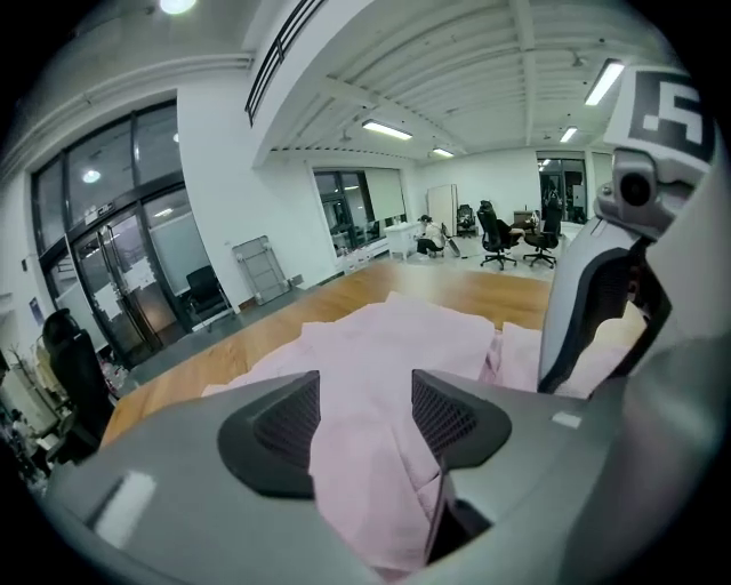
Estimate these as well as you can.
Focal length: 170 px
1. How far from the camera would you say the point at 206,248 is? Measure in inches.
That's 86.8 inches.
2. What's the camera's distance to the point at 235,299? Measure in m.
The point at 235,299 sits about 2.631 meters away.
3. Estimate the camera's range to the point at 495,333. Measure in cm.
20.5 centimeters or so.
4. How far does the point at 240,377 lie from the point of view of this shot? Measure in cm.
Looks like 23.8 centimeters.
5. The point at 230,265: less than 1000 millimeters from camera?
no
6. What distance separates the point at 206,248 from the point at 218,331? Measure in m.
Straight line: 1.379 meters.
